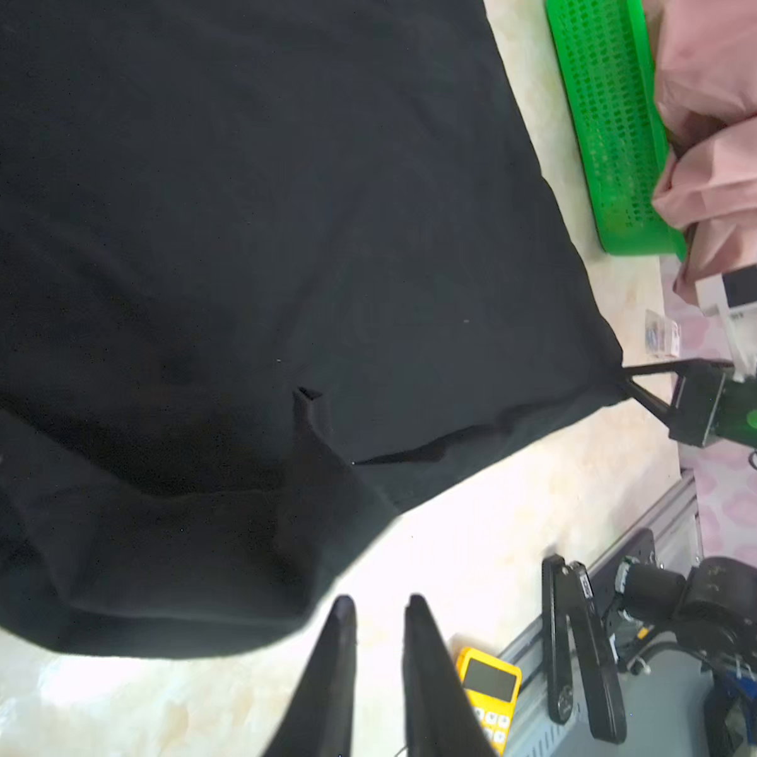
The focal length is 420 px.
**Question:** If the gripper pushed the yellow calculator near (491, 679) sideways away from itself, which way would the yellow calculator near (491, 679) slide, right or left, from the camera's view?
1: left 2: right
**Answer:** 2

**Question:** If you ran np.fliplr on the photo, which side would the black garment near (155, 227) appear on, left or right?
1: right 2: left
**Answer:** 1

